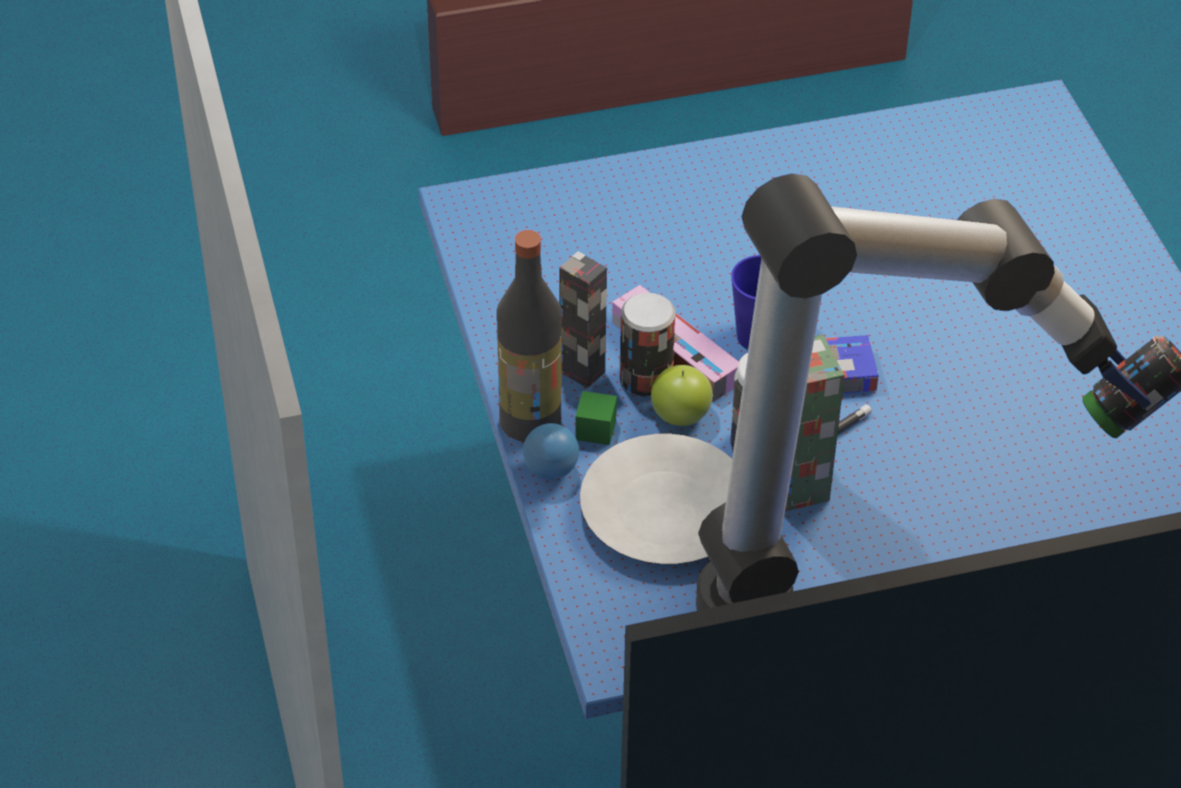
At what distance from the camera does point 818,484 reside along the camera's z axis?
9.527 feet

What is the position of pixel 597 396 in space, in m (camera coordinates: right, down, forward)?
(0.008, 0.003, 2.990)

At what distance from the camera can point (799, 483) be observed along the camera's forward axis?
289.2 centimetres

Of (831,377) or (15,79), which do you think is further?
(15,79)

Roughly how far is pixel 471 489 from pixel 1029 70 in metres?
1.45

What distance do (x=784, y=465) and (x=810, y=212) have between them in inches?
13.55

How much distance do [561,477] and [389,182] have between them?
156.1cm

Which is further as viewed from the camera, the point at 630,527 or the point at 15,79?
the point at 15,79

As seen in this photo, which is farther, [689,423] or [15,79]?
[15,79]

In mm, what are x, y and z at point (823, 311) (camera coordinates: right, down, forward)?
(297, -105, 3154)

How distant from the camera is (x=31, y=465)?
3.92 m

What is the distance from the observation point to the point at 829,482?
290.7 cm

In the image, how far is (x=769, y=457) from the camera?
259.7 cm

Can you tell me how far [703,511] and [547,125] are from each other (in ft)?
5.62

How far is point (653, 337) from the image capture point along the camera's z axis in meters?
2.97

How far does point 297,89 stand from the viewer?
4.56 metres

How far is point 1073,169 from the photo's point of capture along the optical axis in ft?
10.98
